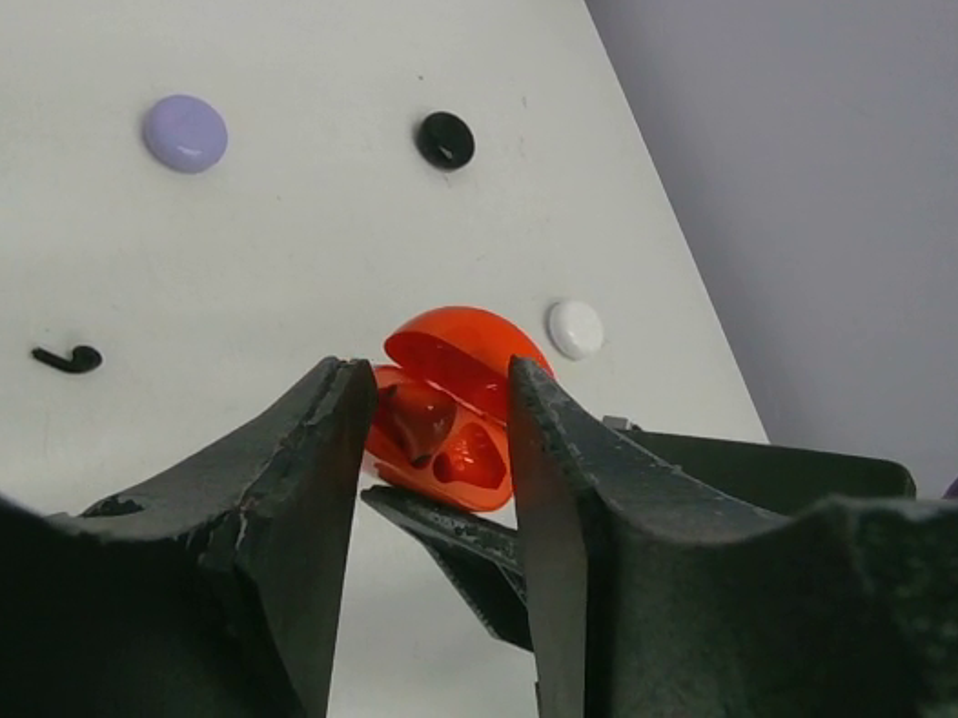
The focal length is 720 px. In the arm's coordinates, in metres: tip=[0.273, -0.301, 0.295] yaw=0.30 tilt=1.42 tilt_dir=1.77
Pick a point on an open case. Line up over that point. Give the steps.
Open case: at (448, 400)
Going straight down, the gripper lands at: (411, 385)
Error right in the picture ~ 0.009 m
Error up in the picture ~ -0.002 m
Picture right, in the arm's axes = (cos(yaw), sin(yaw)) = (cos(0.30), sin(0.30)) = (0.955, 0.296)
Picture up, in the arm's axes = (-sin(yaw), cos(yaw)) = (-0.296, 0.955)
Move = error right * picture right + error up * picture up = 0.009 * (0.955, 0.296) + (-0.002) * (-0.296, 0.955) = (0.009, 0.001) m
Target = tip + move = (0.273, -0.301) + (0.009, 0.001) = (0.282, -0.300) m
Length of the move = sqrt(0.009**2 + 0.001**2) = 0.009 m
Lined up already (within 0.02 m)? 0.009 < 0.02, so yes
